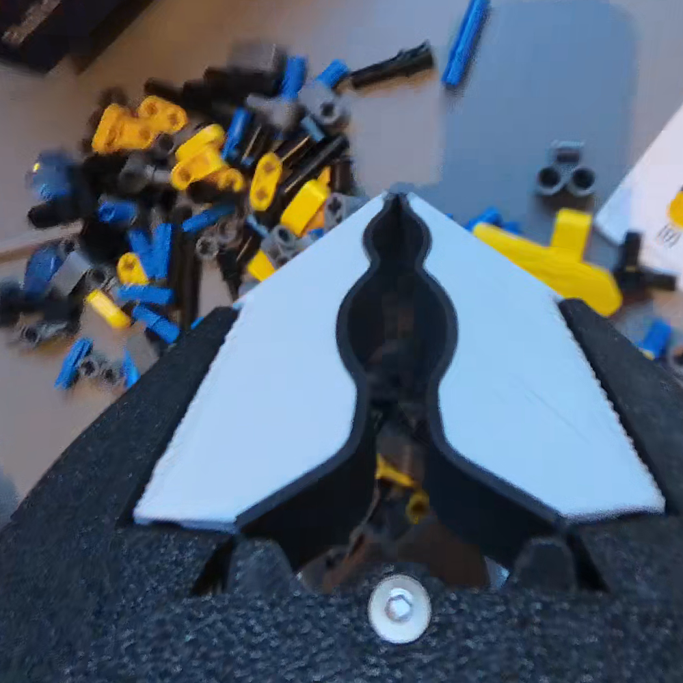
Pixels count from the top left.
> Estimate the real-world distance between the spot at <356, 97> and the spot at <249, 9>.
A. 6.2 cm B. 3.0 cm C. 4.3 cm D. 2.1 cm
C.
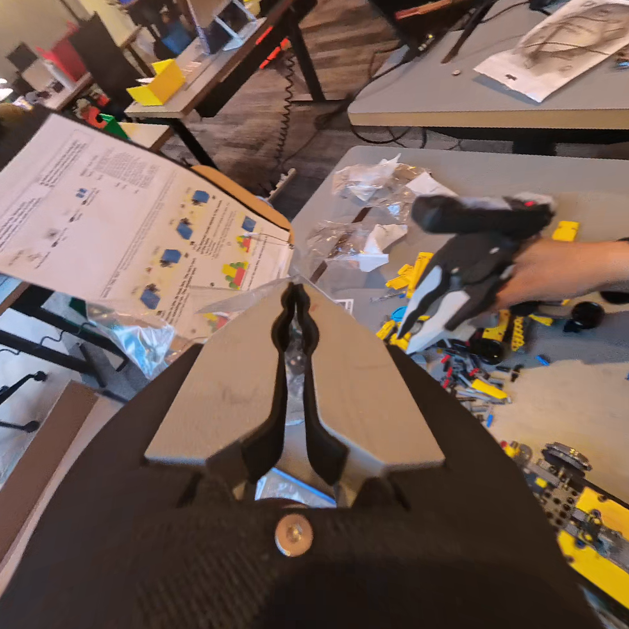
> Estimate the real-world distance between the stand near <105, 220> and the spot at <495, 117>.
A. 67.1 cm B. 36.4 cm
A.
